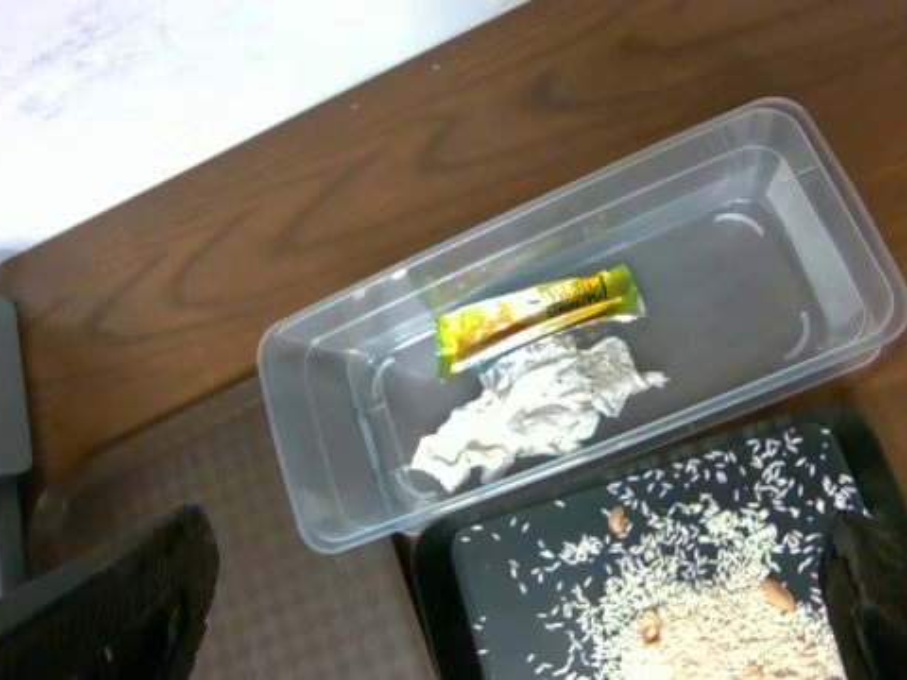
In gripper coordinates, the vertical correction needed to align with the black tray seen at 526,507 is 7.6 inches down.
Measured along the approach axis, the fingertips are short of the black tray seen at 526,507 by 9.6 inches.
